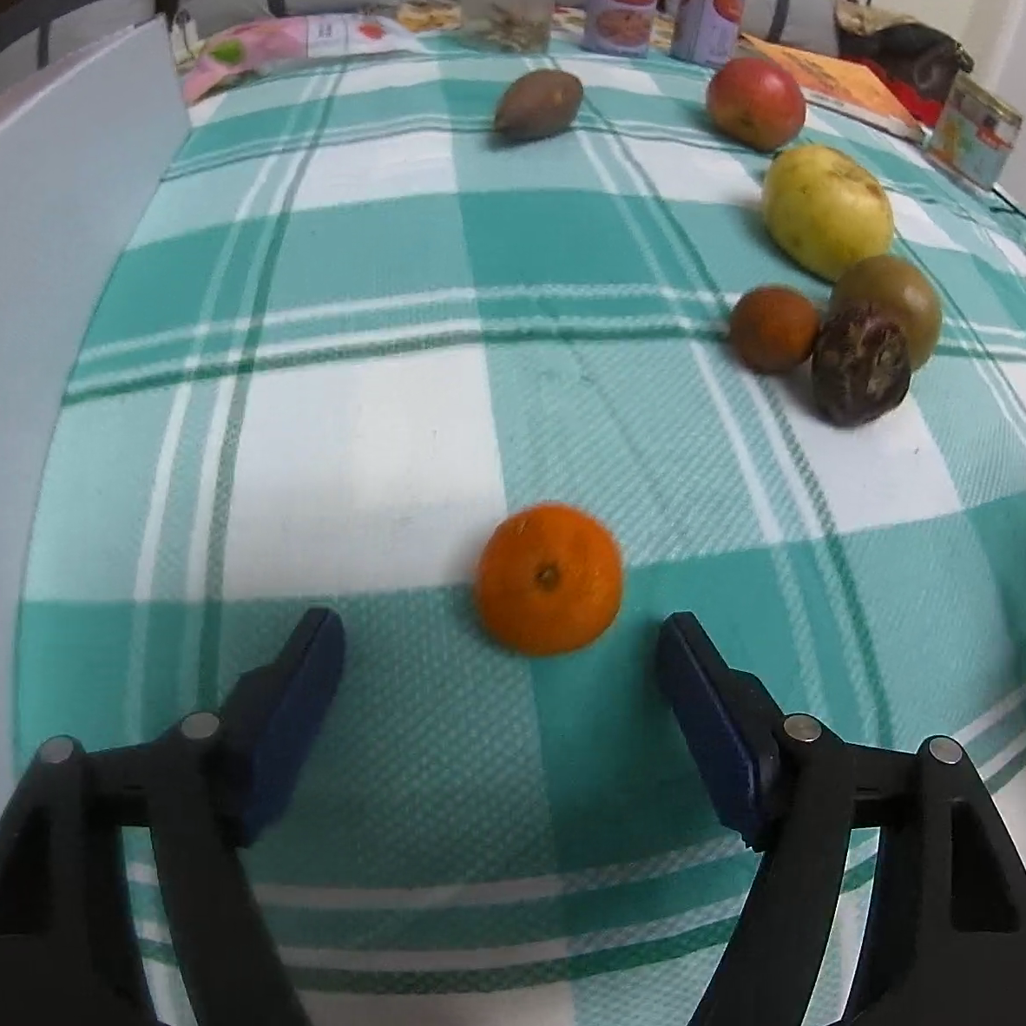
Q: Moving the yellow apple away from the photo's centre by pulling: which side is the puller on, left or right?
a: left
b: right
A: b
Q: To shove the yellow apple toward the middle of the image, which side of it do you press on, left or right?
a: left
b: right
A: b
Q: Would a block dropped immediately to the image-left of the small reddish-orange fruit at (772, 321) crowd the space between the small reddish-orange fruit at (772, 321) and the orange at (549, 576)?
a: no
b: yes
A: b
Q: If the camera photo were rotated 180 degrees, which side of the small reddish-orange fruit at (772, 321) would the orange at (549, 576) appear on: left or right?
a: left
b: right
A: b
